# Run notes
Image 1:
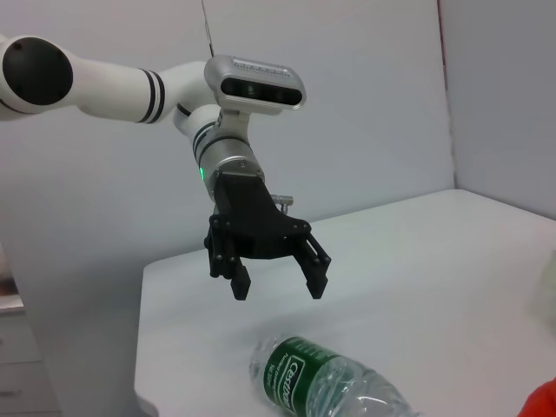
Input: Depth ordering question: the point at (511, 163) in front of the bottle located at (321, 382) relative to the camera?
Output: nope
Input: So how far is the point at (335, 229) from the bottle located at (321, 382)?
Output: 513 mm
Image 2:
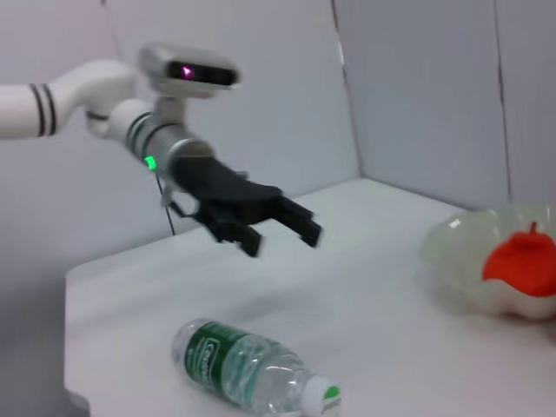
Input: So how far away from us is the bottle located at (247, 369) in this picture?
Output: 437 mm
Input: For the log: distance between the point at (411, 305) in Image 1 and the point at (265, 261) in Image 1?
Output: 273 mm
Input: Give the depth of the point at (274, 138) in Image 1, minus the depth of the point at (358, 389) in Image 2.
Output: 447 mm
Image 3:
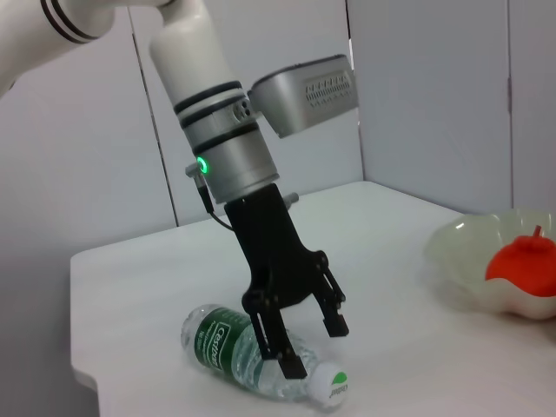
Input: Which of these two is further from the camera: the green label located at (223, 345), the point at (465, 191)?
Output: the point at (465, 191)
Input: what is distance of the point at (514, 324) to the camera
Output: 524 mm
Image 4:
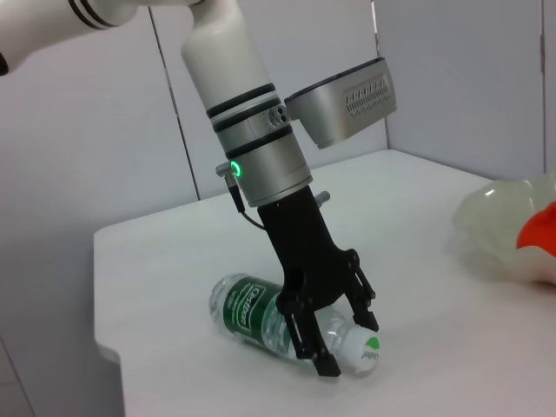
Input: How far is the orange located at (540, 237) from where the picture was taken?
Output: 507 mm
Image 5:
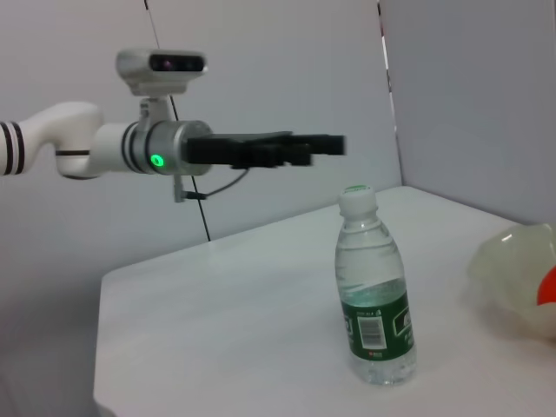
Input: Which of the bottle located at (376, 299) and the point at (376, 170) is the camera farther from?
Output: the point at (376, 170)
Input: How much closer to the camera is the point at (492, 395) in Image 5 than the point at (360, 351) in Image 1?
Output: 87 mm
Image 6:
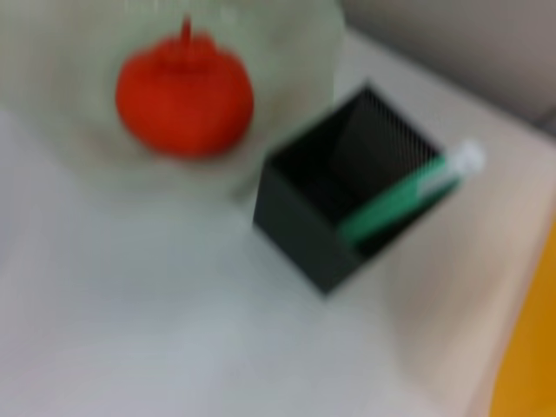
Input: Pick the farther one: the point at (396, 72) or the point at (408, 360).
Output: the point at (396, 72)
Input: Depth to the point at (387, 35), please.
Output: 401 mm
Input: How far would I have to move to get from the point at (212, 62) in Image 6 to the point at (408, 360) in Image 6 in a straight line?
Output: 215 mm
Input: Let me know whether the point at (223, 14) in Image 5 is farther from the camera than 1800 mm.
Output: nope
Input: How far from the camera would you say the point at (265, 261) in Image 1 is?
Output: 805 mm
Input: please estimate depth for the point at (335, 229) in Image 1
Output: 893 mm
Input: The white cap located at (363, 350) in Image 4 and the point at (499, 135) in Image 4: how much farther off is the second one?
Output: 365 mm
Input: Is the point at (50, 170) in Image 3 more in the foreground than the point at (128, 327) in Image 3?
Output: nope
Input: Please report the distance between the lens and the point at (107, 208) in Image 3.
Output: 936 mm
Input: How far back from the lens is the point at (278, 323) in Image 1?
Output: 608 mm
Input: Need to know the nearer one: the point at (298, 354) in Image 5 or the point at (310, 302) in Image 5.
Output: the point at (298, 354) in Image 5
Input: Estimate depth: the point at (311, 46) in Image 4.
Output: 972 mm
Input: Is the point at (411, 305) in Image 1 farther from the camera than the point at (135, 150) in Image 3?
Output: nope
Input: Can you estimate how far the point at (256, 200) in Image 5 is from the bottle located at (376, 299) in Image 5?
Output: 557 mm
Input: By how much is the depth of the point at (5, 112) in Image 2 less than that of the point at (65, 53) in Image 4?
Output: 332 mm
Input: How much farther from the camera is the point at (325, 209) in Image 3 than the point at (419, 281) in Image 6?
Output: 616 mm
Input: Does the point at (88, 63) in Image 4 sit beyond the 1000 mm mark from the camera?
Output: nope
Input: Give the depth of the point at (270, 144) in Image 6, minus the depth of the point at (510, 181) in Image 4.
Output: -272 mm
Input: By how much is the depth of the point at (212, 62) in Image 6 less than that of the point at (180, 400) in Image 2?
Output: 190 mm
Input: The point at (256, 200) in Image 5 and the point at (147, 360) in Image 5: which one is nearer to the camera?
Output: the point at (147, 360) in Image 5
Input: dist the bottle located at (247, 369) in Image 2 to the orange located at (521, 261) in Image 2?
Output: 279 mm
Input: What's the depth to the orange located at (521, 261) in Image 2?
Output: 507 mm
